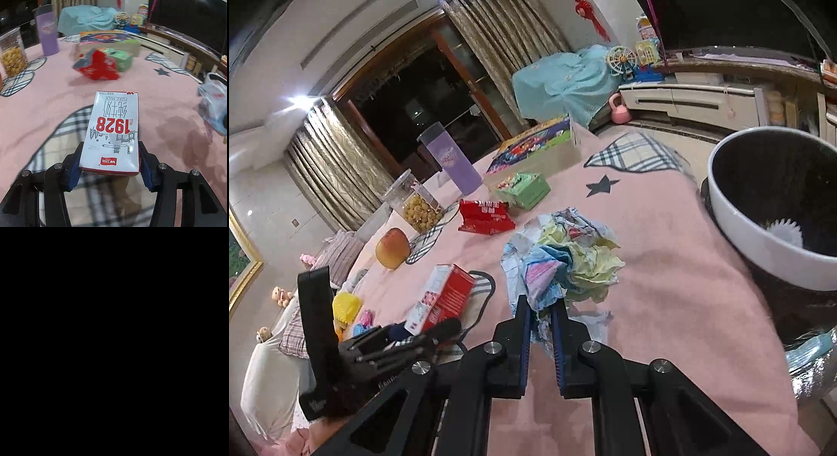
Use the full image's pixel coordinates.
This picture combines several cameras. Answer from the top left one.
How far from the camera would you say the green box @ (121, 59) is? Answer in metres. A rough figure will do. 0.23
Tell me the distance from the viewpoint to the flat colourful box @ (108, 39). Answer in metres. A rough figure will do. 0.30
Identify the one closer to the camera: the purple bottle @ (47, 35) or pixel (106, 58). pixel (106, 58)
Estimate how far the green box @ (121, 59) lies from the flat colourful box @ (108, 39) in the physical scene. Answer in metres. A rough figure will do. 0.13
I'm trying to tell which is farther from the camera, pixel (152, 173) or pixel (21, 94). pixel (21, 94)
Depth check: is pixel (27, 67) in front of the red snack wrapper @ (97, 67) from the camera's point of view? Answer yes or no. no
